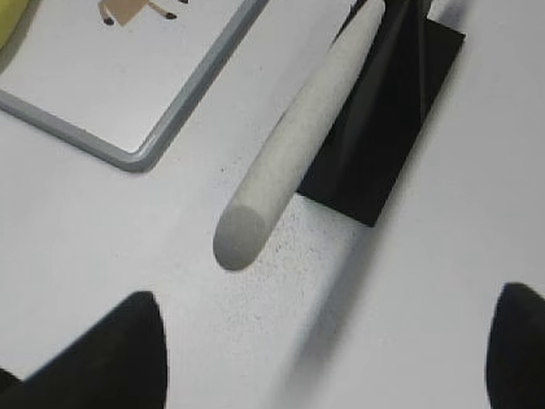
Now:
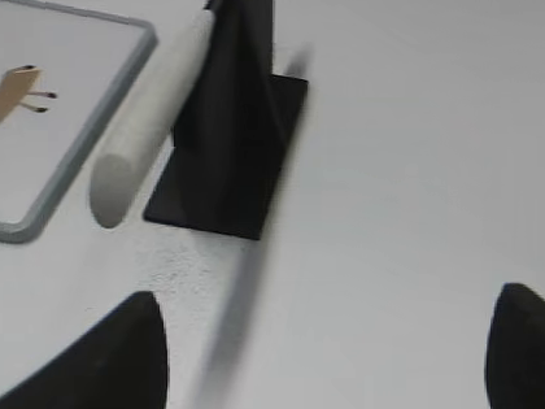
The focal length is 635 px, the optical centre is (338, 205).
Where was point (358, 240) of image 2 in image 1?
[478, 250]
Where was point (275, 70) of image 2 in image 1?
[431, 14]
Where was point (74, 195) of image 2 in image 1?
[193, 124]
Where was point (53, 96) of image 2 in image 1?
[184, 1]
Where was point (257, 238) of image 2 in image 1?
[372, 224]
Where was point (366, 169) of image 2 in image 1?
[506, 163]
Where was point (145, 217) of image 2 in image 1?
hidden
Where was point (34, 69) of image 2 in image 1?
out of view
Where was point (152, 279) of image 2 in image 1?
hidden
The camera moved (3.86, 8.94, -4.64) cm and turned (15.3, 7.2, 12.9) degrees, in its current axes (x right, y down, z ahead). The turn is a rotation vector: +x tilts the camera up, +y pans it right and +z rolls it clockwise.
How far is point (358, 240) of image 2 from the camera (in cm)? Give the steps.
Match in image 1: (478, 250)
Lens distortion: small
Corrected for the turn = (478, 250) rotated by (-15.3, -7.2, -12.9) degrees = (427, 399)
Shift in y = 399 - 240 = 159 px
Pixels from centre = 399 - 205 = 194 px
Depth = (focal length × move down - pixels from centre × move ahead) / shift = (635 × 8.94 - 194 × (-4.64)) / 159 = (5676.9 - (-900.16)) / 159 = 6577.06 / 159 = 41.4 cm
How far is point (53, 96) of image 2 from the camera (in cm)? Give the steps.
Match in image 1: (184, 1)
Lens distortion: small
Corrected for the turn = (184, 1) rotated by (-15.3, -7.2, -12.9) degrees = (82, 219)
Shift in y = 219 - 96 = 123 px
Pixels from centre = 219 - 205 = 14 px
Depth = (focal length × move down - pixels from centre × move ahead) / shift = (635 × 8.94 - 14 × (-4.64)) / 123 = (5676.9 - (-64.96)) / 123 = 5741.86 / 123 = 46.7 cm
